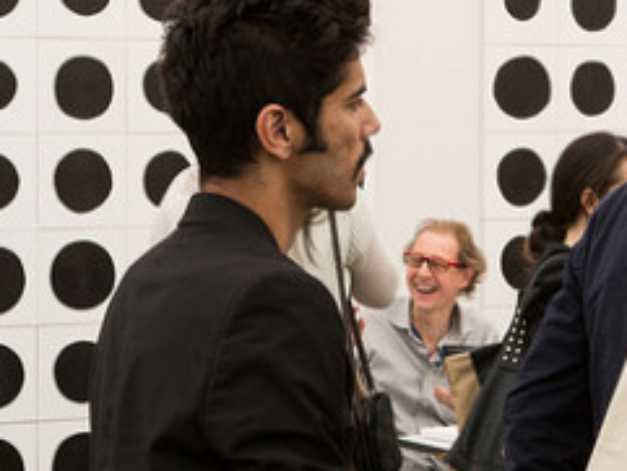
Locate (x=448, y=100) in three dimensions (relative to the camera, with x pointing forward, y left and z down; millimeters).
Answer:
(6824, -525, -525)

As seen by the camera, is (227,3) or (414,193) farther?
(414,193)

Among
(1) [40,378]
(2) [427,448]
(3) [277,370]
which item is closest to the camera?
(3) [277,370]

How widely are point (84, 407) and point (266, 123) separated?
15.1ft

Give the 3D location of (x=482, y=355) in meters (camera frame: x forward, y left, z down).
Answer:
(3.86, -0.37, 0.26)

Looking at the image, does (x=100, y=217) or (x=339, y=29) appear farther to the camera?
(x=100, y=217)

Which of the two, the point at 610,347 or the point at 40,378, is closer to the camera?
the point at 610,347

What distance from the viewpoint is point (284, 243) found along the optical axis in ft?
6.83

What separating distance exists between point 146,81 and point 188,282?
4624mm

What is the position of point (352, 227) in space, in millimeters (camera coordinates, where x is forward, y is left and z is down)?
(3700, -82, -16)

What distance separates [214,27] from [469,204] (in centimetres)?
491

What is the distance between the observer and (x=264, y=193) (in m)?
2.04

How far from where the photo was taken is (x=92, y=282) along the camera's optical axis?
647cm

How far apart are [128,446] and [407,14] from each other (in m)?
4.97

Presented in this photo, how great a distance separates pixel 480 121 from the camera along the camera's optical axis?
270 inches

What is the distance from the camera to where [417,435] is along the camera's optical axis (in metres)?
5.25

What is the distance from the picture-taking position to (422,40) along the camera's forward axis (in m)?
6.78

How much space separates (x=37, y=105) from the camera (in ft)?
21.0

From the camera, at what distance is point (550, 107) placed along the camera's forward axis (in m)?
6.95

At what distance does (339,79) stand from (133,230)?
14.9ft

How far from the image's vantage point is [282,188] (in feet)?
6.72

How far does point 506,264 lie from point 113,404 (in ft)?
16.4

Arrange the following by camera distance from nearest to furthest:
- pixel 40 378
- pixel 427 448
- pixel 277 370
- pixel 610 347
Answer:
pixel 277 370 → pixel 610 347 → pixel 427 448 → pixel 40 378
